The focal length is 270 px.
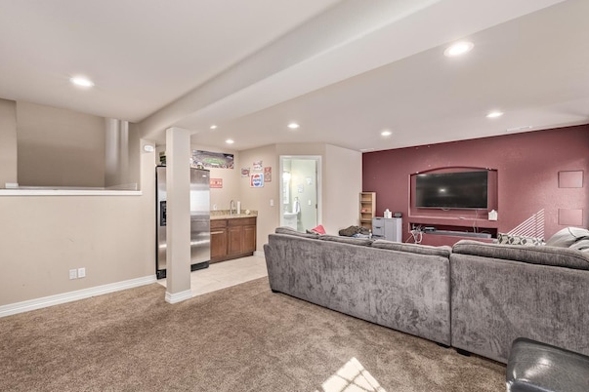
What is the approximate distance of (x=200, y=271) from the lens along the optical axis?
184 inches

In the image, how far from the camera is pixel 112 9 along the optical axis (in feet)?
5.35

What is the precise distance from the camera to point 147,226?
411 cm

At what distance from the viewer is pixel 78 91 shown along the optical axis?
2.84 metres

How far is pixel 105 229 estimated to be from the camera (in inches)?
144

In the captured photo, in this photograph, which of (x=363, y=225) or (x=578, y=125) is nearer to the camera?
(x=578, y=125)

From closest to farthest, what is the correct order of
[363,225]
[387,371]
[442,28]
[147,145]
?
[442,28] → [387,371] → [147,145] → [363,225]

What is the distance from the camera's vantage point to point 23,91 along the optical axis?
2.81m

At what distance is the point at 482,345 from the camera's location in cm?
211

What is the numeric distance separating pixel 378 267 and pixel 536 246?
3.82 feet

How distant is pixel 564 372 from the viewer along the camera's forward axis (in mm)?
1161

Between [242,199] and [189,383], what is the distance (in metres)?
4.67

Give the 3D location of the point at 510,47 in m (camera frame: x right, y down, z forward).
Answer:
(1.64, -1.13, 2.13)

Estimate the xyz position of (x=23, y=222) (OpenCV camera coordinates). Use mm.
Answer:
(-3131, 311, 3048)

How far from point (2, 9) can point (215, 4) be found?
131 cm

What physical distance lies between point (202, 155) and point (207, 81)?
10.5 ft

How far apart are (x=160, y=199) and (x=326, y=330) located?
10.5 feet

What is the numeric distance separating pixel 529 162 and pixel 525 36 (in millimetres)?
4048

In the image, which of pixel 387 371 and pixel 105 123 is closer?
pixel 387 371

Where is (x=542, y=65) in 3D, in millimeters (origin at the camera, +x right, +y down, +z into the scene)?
(2135, -1123, 2423)

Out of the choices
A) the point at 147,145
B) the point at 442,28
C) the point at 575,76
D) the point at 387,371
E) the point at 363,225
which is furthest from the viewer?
the point at 363,225

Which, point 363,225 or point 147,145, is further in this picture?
point 363,225

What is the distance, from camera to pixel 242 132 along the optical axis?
15.4 ft
